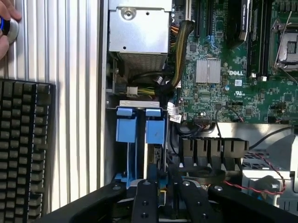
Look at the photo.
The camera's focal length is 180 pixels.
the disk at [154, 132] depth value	206 mm
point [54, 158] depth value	373 mm
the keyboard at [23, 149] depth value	332 mm
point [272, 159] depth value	302 mm
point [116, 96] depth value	229 mm
